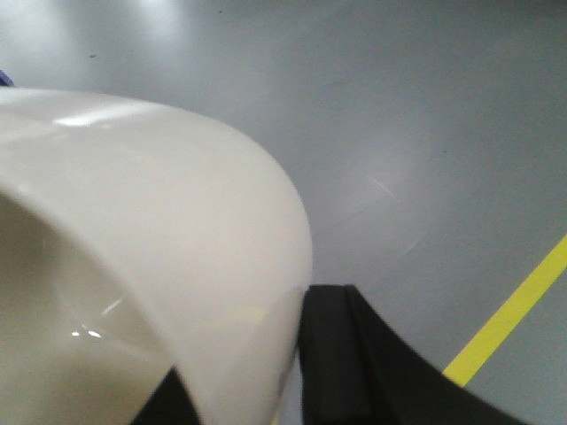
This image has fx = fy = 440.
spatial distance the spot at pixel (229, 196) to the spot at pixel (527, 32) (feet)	6.9
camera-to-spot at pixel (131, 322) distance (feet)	0.5
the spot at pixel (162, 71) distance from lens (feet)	6.7
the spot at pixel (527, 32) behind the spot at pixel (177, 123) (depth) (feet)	5.5
